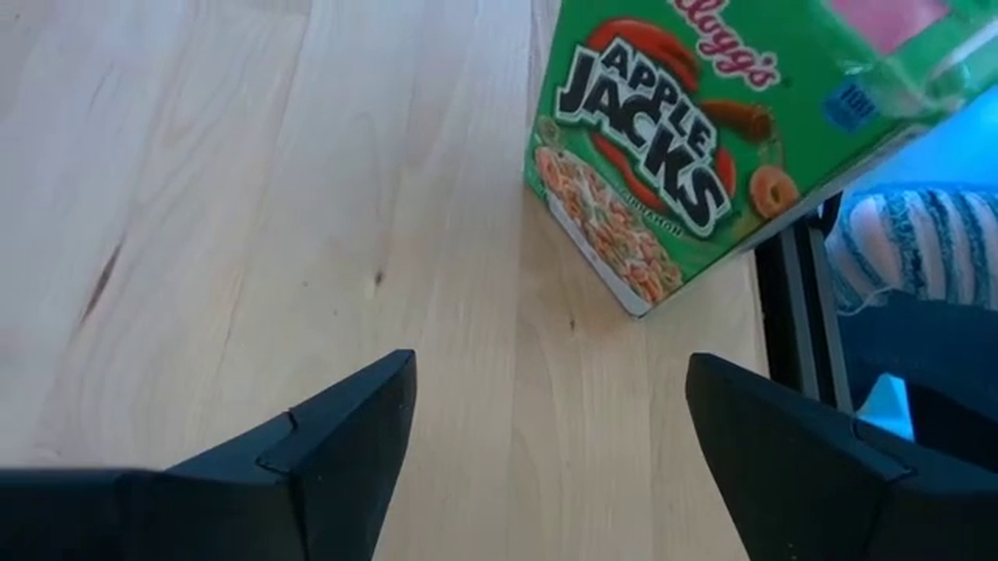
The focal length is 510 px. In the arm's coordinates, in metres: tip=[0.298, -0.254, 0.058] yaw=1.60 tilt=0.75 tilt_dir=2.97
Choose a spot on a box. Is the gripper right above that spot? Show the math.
Box: at (725, 106)
Where the gripper would land: (501, 413)
Gap right in the picture ≈ 0.027 m
Gap up in the picture ≈ 0.045 m
Picture right, in the arm's axes = (cos(yaw), sin(yaw)) = (cos(1.60), sin(1.60)) = (-0.029, 1.000)
Picture up, in the arm's axes = (-sin(yaw), cos(yaw)) = (-1.000, -0.029)
Move = gap right × picture right + gap up × picture up = 0.027 × (-0.029, 1.000) + 0.045 × (-1.000, -0.029) = (-0.046, 0.026) m
New position = tip + move = (0.298, -0.254) + (-0.046, 0.026) = (0.252, -0.228) m
Distance to move = √((-0.046)² + 0.026²) = 0.053 m
Lined up (within 0.02 m)? 0.053 ≥ 0.02, so no
